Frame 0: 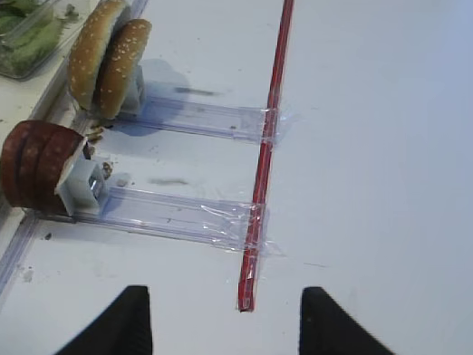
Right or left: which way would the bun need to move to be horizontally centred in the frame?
Right.

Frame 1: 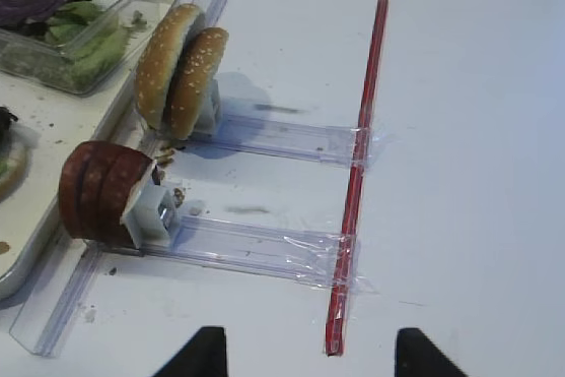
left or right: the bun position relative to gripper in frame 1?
Left.

